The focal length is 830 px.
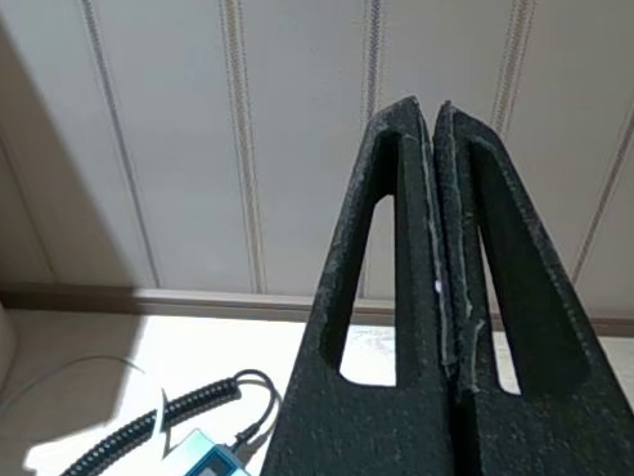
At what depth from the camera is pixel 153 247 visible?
754 millimetres

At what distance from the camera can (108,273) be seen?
0.798 metres

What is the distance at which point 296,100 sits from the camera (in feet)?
1.915

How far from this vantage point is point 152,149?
2.126ft

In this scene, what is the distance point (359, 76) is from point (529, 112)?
119mm

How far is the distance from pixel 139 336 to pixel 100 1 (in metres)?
0.363

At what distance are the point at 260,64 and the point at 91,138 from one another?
0.166 m

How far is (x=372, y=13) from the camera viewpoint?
51.4cm

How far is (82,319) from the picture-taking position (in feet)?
2.711

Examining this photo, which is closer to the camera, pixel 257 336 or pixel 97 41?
pixel 97 41

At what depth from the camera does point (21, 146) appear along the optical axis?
668mm

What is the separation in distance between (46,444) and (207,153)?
0.303m

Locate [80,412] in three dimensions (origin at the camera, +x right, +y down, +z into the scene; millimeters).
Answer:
(-208, 152, 765)

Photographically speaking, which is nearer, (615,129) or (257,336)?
(615,129)

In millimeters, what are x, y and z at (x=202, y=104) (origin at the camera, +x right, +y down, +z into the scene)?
(-82, -97, 601)

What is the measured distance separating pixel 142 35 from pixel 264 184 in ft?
0.525

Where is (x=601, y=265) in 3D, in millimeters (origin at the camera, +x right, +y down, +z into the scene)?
(238, 22, 688)

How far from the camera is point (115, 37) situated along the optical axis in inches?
22.18

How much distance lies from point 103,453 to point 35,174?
23.6 centimetres

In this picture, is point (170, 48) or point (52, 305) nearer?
point (170, 48)

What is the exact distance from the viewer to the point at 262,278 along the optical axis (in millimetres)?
768
